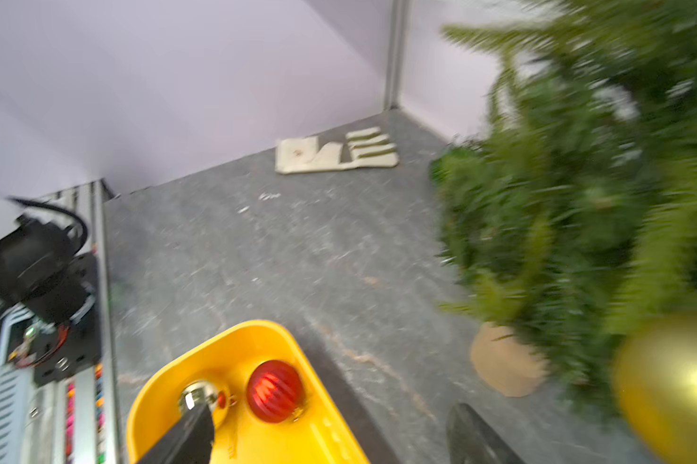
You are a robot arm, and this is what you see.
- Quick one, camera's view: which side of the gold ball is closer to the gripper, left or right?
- left
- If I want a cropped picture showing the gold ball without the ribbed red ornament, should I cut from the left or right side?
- left
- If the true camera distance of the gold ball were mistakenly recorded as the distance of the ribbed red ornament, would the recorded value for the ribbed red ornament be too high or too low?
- too low
